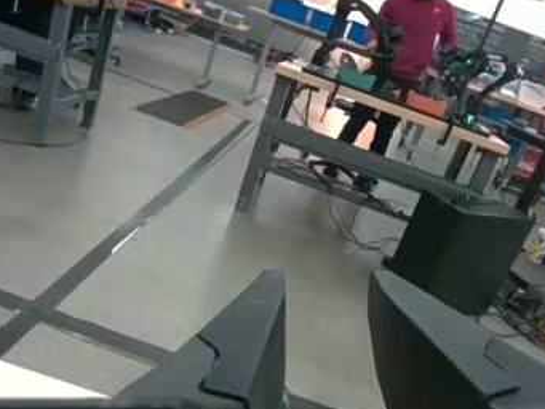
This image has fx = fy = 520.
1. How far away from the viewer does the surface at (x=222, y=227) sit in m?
Depth: 2.59 m.
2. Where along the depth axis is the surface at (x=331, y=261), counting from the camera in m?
Roughly 2.61 m from the viewpoint.
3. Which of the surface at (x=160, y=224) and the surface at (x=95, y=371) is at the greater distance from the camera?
I think the surface at (x=160, y=224).
